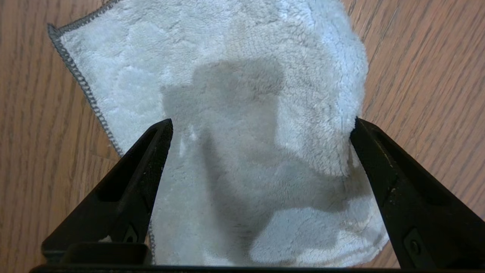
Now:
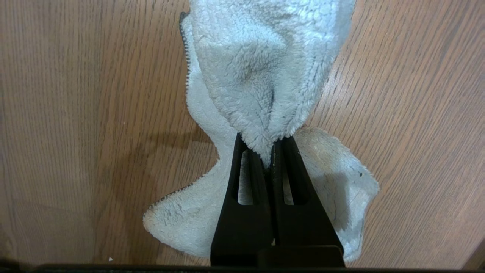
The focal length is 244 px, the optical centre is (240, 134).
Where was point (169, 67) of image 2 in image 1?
[32, 185]
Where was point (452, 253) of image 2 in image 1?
out of view
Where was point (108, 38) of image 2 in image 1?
out of view
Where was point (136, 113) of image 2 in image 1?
out of view
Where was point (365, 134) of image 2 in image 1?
out of view
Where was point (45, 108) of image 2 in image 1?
out of view
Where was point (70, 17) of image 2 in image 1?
out of view
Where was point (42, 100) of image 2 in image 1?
out of view
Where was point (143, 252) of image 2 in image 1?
out of view
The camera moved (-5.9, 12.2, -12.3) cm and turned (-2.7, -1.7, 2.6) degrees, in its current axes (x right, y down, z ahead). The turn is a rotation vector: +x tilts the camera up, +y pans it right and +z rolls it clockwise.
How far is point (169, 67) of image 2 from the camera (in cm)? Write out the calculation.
Same point in image 1: (32, 185)
Lens distortion: small
With the camera's turn undone = (32, 185) rotated by (2.7, 1.7, -2.6) degrees = (48, 181)
Shift in x = 48 - 169 = -121 px
Pixels from centre = 48 - 240 = -192 px
Depth = (focal length * move right - pixels from centre * move ahead) / shift = (244 * (-5.9) - (-192) * (-12.3)) / (-121) = (-1439.6 - 2361.6) / (-121) = -3801.2 / (-121) = 31.4 cm
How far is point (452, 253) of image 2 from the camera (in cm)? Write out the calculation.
Same point in image 1: out of view, so can't triangulate
Depth ≈ 37.6 cm
